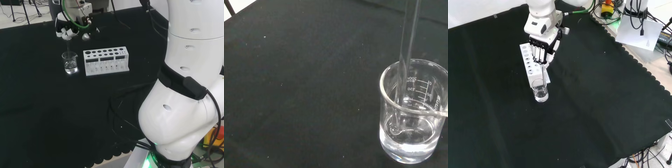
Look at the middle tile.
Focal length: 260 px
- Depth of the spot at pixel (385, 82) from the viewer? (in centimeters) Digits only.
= 26
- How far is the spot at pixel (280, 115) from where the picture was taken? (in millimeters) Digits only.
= 357
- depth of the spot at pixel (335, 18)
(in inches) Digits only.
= 20
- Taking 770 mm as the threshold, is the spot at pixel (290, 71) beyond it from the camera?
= No
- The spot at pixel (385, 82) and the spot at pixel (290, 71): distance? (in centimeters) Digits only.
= 20
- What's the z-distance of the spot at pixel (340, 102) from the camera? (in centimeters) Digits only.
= 36
